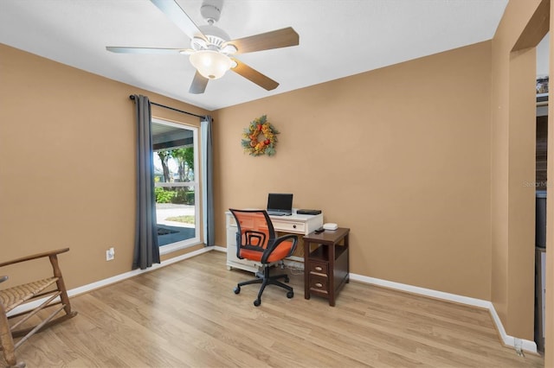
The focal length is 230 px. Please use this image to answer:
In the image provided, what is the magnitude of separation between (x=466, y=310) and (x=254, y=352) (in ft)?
6.45

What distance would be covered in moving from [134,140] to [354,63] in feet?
9.46

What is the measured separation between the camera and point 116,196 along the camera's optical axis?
283 centimetres

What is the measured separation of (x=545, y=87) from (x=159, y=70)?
12.3 ft

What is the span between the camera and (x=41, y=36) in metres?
1.96

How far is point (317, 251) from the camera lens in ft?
8.43

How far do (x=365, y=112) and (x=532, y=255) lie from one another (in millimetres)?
1870

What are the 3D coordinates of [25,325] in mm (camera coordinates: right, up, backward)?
(-2213, -1246, -1984)

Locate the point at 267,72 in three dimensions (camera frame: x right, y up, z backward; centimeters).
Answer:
(-12, 131, -263)

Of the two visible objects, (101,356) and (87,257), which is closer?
(101,356)

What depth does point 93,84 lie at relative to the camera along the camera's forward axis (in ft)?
8.63

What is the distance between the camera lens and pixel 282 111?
325cm

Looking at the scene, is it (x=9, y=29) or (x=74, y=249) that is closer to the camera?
(x=9, y=29)

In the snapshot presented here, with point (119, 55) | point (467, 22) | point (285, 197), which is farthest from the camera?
point (285, 197)

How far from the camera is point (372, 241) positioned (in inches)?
104

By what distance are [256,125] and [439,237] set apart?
268 centimetres

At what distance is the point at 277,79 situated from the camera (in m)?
2.83

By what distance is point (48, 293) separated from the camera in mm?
2053

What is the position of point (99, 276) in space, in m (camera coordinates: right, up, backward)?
(-2.09, -1.10, -2.66)

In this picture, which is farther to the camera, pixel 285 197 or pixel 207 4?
pixel 285 197

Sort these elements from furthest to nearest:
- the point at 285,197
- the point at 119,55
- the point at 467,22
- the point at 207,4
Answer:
the point at 285,197 → the point at 119,55 → the point at 467,22 → the point at 207,4

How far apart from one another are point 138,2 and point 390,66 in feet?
7.91

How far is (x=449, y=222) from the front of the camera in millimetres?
2242
